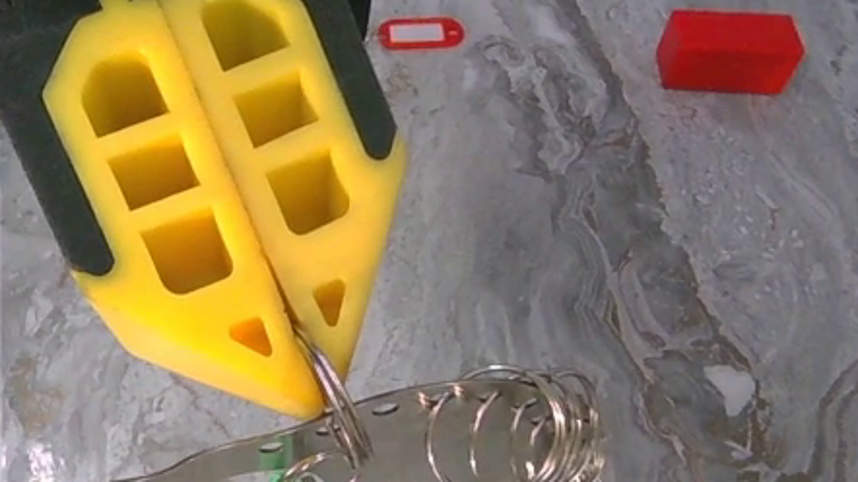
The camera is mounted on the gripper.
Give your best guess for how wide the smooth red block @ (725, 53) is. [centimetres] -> 4.0
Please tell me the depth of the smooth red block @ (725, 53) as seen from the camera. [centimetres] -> 37.5
